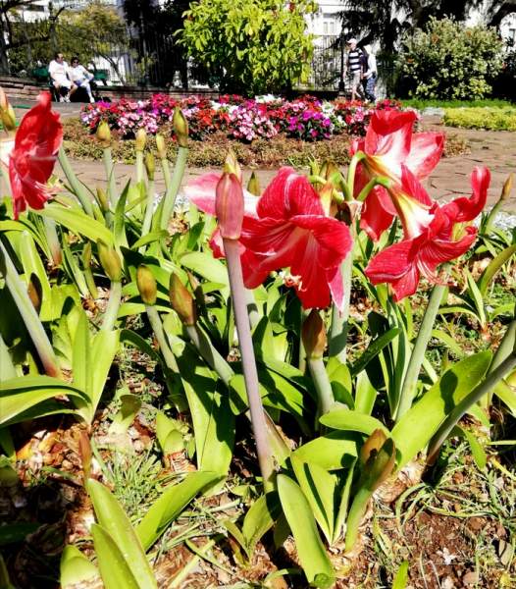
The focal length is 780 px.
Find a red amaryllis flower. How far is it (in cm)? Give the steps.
Location: (288, 237)
Edges: (204, 178), (341, 280)
Apparent span = √((341 - 204)² + (280 - 178)²) = 171 px
True span ≈ 19.3 cm
Depth = focal length × true span / apparent span = 780 × 19.3 / 171 = 88.0 cm
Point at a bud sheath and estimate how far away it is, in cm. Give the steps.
Location: (230, 206)
Edges: (227, 173), (231, 239)
Apparent span = √((231 - 227)² + (239 - 173)²) = 66 px
True span ≈ 7.0 cm
Depth = focal length × true span / apparent span = 780 × 7.0 / 66 = 82.7 cm
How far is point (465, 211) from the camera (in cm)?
90.0
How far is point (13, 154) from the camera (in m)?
0.989
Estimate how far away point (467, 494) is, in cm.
126.8
